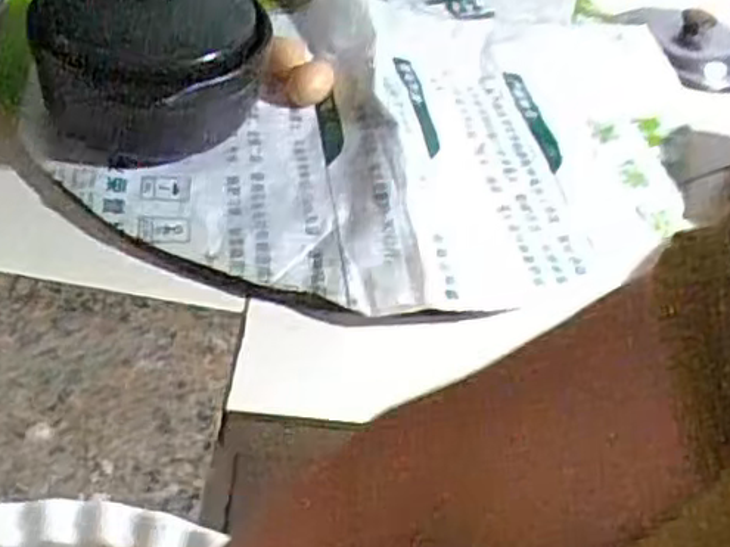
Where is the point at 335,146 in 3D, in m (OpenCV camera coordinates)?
(-0.029, -0.123, 0.883)

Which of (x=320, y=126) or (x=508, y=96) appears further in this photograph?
(x=508, y=96)

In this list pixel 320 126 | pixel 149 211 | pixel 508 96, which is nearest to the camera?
pixel 149 211

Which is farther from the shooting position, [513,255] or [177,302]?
[513,255]

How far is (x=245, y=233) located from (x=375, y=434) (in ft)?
0.704

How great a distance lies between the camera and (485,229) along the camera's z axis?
2.790ft

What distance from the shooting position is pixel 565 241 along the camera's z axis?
2.883 feet

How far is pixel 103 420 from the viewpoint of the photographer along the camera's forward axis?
2.121ft

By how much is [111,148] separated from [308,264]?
243mm

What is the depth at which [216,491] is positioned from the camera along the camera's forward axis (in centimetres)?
63.1

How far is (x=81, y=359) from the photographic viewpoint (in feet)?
2.221

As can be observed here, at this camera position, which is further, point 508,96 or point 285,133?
point 508,96

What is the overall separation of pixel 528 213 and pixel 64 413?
0.478 meters

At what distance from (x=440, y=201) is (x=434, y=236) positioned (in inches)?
2.48

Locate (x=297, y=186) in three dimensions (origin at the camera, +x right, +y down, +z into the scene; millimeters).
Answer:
(-62, -80, 837)

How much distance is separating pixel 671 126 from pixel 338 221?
0.473 meters

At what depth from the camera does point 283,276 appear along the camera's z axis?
2.508 ft

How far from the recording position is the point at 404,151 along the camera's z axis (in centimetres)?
90.3

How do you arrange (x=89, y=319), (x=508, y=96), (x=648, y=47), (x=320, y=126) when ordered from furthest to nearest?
1. (x=648, y=47)
2. (x=508, y=96)
3. (x=320, y=126)
4. (x=89, y=319)

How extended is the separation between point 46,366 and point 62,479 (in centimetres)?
9.7

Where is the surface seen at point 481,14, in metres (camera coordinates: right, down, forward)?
(0.149, -0.337, 1.203)

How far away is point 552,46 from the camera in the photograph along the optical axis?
1.177 metres

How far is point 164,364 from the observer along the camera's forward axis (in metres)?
0.690
